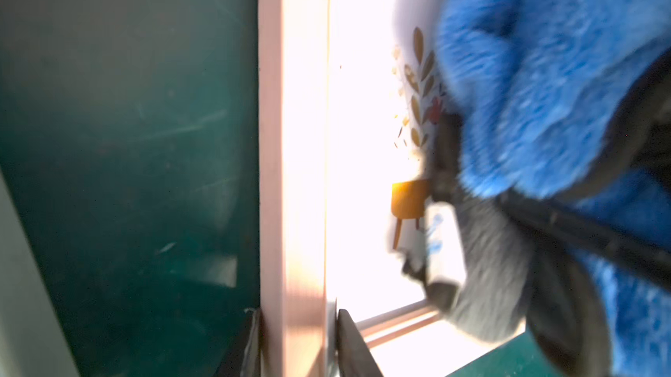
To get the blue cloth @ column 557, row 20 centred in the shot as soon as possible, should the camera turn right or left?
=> Right
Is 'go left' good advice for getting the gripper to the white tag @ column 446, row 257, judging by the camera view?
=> No
